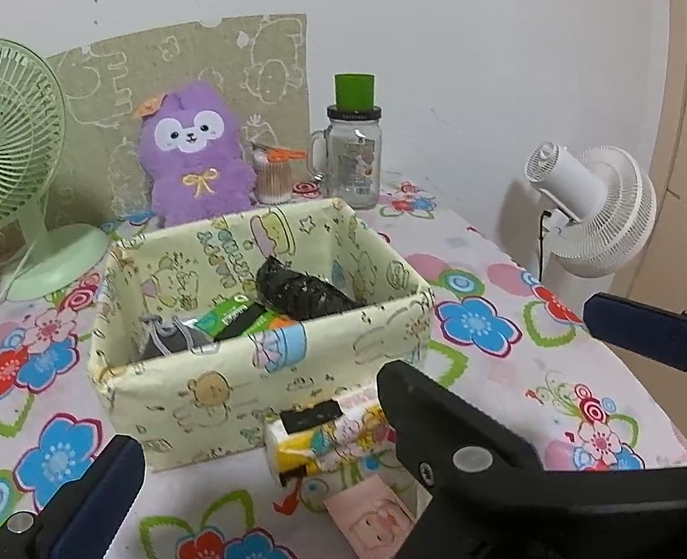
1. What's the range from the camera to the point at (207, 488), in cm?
21 centimeters from the camera.
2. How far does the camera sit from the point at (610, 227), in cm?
62 centimeters from the camera.
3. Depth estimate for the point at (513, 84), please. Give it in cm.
About 69 centimeters from the camera.
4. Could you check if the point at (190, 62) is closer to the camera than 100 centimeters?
Yes
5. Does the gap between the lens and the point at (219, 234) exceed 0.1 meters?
Yes
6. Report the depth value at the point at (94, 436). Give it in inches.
Roughly 9 inches from the viewpoint.
